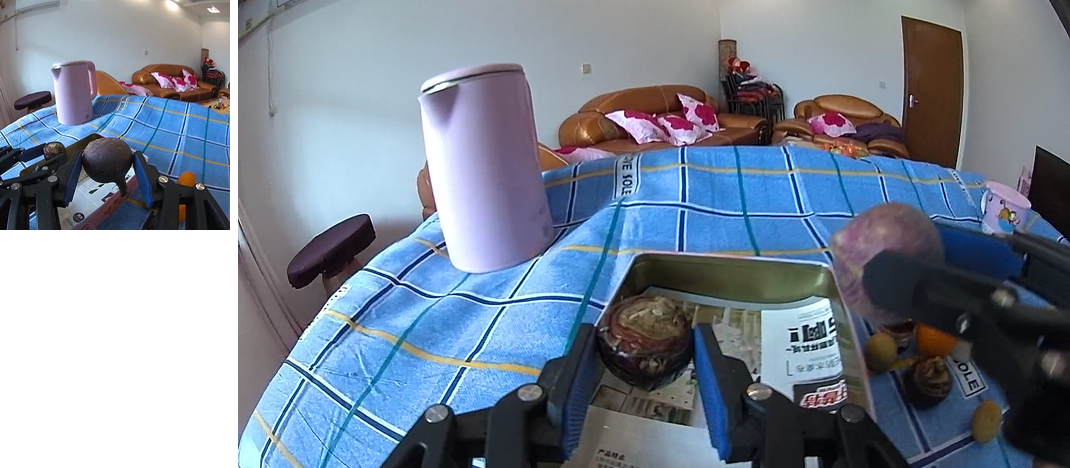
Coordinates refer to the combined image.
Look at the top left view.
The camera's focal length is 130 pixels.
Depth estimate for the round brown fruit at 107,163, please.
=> 10.4 centimetres
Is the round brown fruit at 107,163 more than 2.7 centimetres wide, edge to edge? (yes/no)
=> Yes
